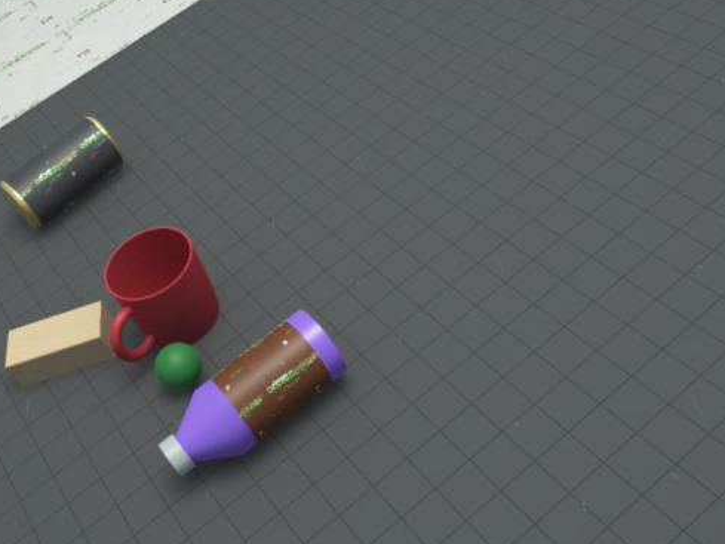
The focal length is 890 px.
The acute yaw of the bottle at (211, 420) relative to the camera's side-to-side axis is 38 degrees.
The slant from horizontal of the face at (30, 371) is 90 degrees.
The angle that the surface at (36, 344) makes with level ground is 0 degrees.
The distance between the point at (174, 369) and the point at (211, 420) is 8 centimetres.
